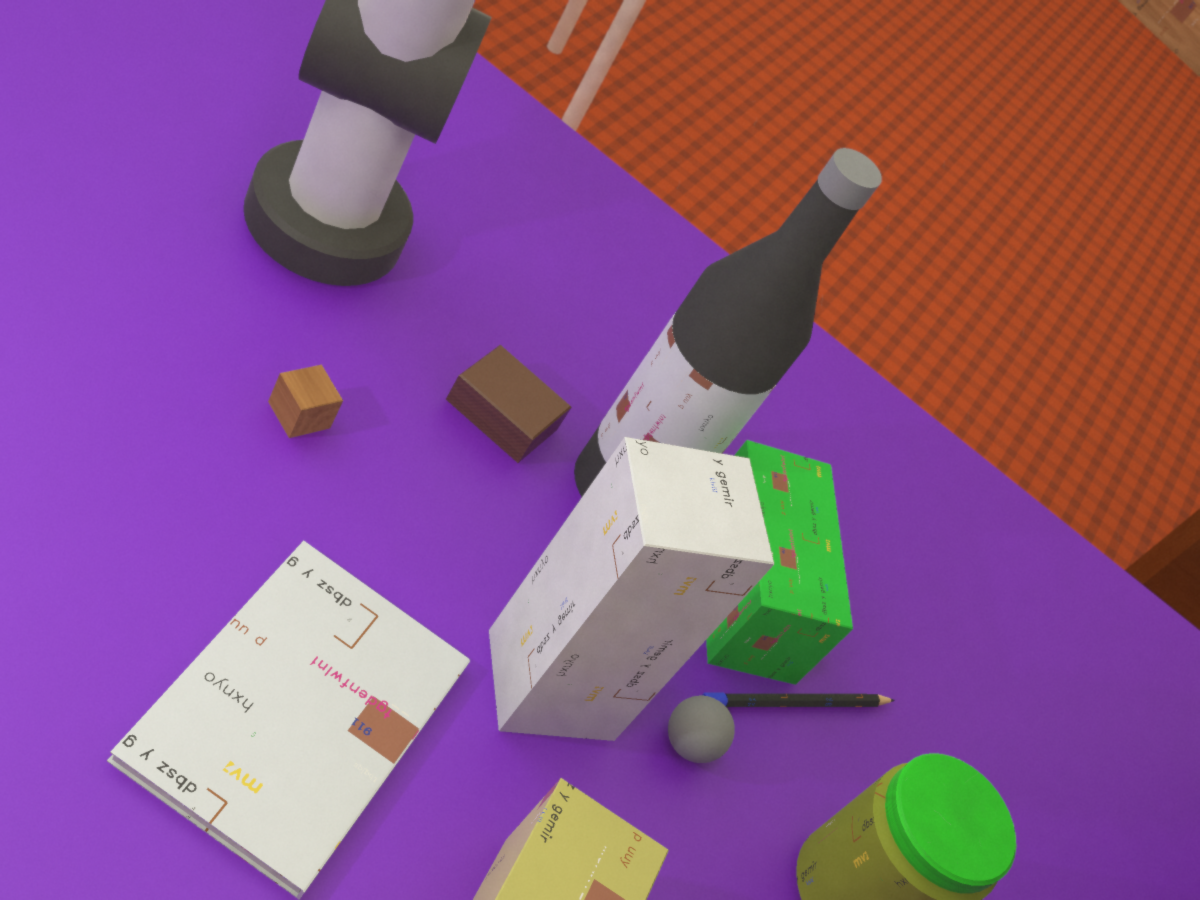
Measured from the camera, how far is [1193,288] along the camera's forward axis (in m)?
3.171

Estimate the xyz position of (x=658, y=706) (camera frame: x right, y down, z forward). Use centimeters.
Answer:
(3.6, 15.7, 92.8)

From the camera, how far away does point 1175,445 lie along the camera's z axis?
278.3 cm

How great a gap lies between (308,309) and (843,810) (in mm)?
470

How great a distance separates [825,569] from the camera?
95.5 cm

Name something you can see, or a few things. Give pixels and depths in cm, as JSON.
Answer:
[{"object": "ball", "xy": [701, 729], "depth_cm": 88.6}, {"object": "bottle", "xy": [735, 329], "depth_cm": 87.1}]

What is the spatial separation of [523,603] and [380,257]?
0.945ft

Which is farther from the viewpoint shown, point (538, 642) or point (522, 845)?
point (538, 642)

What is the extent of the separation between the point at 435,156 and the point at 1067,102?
264.9 centimetres

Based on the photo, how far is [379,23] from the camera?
0.887 m

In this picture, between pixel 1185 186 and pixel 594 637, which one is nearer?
pixel 594 637

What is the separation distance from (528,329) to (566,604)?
1.067 feet

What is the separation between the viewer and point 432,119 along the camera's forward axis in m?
0.927

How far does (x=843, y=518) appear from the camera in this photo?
110.2 centimetres

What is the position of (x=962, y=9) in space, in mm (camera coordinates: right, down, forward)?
(843, -1025, 3517)

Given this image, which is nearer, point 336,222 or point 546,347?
point 336,222

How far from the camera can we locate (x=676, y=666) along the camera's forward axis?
32.85 inches

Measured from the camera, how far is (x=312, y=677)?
82.8 centimetres
